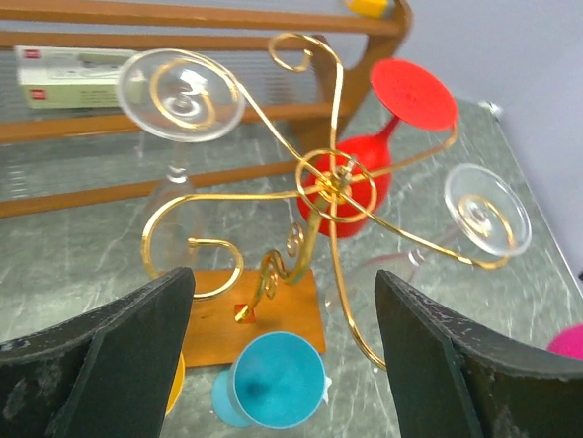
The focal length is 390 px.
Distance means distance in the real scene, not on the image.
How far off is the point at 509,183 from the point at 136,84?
86.0 cm

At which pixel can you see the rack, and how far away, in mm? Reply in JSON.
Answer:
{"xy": [335, 181], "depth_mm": 254}

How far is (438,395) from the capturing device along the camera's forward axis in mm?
87

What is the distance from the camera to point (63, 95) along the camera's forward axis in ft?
1.27

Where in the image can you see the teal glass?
(278, 379)

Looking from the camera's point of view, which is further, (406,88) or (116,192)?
(116,192)

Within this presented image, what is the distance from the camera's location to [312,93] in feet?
1.97

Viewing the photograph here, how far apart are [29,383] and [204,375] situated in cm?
44.6

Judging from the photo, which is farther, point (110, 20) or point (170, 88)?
point (110, 20)

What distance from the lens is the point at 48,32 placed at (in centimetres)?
43.5

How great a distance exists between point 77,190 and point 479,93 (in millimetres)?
910

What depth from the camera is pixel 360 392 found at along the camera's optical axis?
1.714ft

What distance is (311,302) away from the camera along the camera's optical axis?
21.30 inches

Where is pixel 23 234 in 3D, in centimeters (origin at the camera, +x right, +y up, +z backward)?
(-33.3, -2.0, -48.1)

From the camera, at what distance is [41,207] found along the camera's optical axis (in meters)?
0.49

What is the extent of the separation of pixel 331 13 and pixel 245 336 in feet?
1.27

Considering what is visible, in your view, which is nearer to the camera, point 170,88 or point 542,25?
point 170,88

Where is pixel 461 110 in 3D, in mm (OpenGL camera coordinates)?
(414, 263, -930)

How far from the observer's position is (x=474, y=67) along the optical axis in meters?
0.87
